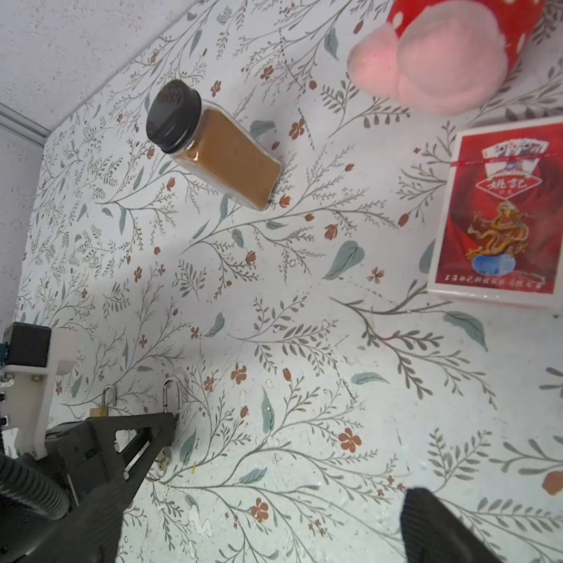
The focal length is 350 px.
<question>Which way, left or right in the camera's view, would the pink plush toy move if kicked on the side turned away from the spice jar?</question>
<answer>left</answer>
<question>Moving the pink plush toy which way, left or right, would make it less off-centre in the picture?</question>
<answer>left</answer>
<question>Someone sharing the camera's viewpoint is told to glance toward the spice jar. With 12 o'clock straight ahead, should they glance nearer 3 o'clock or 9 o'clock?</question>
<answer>9 o'clock</answer>
